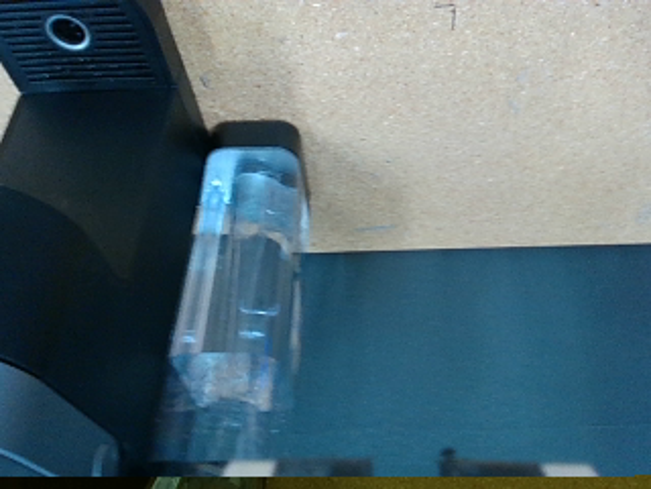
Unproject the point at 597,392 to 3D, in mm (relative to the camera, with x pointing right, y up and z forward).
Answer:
(243, -138, 583)

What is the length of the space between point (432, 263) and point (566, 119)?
21.9 centimetres

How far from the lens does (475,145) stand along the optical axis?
0.54 meters

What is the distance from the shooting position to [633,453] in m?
0.55

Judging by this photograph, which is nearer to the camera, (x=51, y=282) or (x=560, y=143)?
(x=51, y=282)

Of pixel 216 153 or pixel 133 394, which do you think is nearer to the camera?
pixel 133 394

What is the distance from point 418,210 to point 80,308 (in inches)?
15.02

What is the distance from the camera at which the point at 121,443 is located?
0.35 meters

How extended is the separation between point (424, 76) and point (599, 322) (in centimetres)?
31.6

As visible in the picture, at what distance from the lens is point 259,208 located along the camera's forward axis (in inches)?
19.62

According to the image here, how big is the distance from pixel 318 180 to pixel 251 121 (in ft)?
0.31

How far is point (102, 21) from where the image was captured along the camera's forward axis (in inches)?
16.12

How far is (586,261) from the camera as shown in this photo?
658 mm

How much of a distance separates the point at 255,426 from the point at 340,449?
0.20 m

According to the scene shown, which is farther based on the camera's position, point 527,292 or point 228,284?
point 527,292

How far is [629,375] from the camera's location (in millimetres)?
589

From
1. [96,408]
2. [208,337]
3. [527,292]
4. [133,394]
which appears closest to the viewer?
[96,408]

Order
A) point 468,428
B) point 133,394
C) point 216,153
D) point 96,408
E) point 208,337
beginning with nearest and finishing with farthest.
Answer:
1. point 96,408
2. point 133,394
3. point 208,337
4. point 216,153
5. point 468,428

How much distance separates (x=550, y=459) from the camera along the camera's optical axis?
554 millimetres

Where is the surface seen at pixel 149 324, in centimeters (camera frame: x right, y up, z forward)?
(-11.8, -5.2, 39.4)

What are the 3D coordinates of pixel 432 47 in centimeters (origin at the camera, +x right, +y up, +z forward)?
(7.0, 14.2, 45.6)

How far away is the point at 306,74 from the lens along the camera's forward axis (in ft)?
1.57

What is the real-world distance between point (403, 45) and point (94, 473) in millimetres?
341
